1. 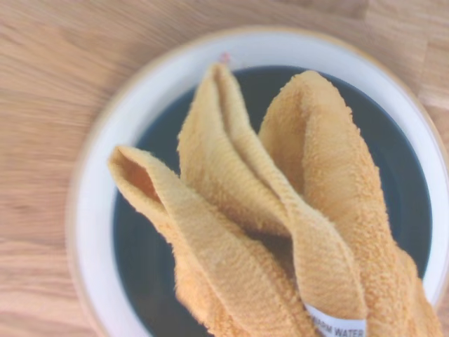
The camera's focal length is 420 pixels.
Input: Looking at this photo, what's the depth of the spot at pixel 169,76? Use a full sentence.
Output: In this image, the depth of the spot at pixel 169,76 is roughly 28.5 cm.
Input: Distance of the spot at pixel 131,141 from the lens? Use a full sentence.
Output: The spot at pixel 131,141 sits 28.2 cm from the camera.
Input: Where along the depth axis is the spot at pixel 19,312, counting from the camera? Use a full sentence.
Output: Seen from the camera, the spot at pixel 19,312 lies at a depth of 28.6 cm.
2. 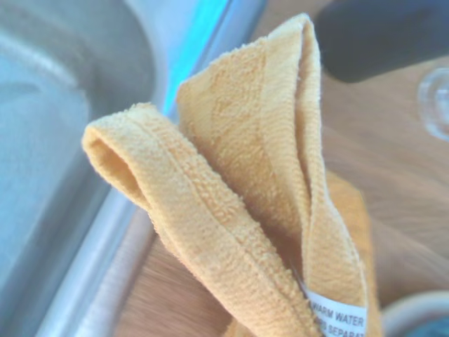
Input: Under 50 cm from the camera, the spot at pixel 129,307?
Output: Yes
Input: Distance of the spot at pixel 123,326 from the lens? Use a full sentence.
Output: The estimated depth of the spot at pixel 123,326 from the camera is 29.7 cm.
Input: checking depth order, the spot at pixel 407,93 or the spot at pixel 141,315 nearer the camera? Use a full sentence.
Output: Comparing how far the spot at pixel 407,93 and the spot at pixel 141,315 are from the camera, the nearer is the spot at pixel 141,315.
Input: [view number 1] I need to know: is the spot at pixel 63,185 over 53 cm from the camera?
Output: No
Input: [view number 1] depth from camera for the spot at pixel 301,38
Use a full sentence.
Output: In camera coordinates, the spot at pixel 301,38 has a depth of 29.9 cm.
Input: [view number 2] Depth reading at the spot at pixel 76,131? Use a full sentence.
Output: From the lens, the spot at pixel 76,131 is about 39.5 cm away.
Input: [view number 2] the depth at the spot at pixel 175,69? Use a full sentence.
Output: The distance between the lens and the spot at pixel 175,69 is 31.2 cm.
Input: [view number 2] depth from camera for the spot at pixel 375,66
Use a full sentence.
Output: In camera coordinates, the spot at pixel 375,66 has a depth of 33.2 cm.
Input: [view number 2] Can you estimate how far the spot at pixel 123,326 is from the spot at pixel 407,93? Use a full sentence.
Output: The distance from the spot at pixel 407,93 to the spot at pixel 123,326 is 31.2 cm.
